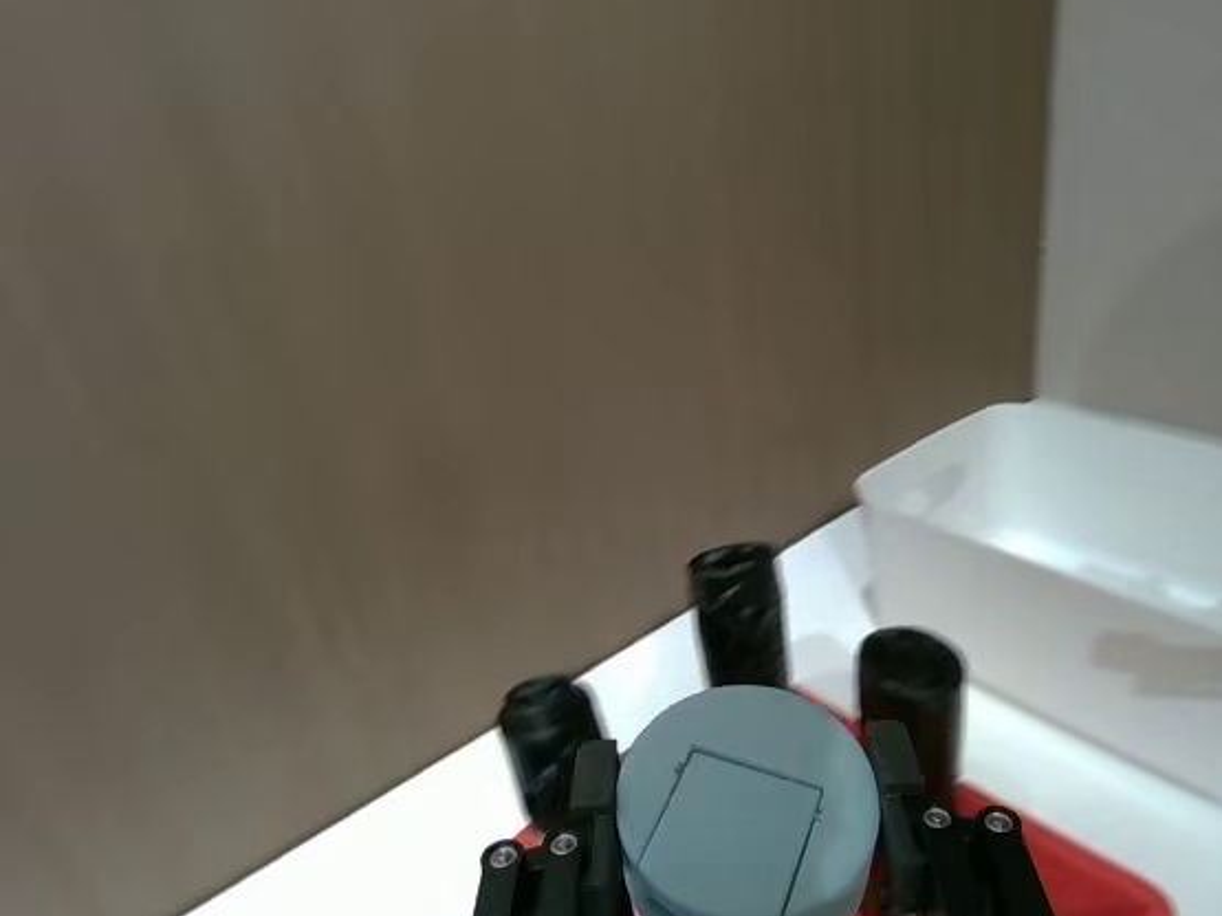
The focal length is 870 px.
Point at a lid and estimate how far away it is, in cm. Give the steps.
Pixel: (734, 820)
Edge pixels: (620, 831), (878, 801)
Apparent span = sqrt((878 - 620)**2 + (831 - 801)**2) = 260 px
Physical span ~ 4.9 cm
Distance from the camera = focal length * physical span / apparent span = 870 * 4.9 / 260 = 16.4 cm
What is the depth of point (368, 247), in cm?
45.4
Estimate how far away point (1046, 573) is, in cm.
48.0
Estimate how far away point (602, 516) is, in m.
0.608
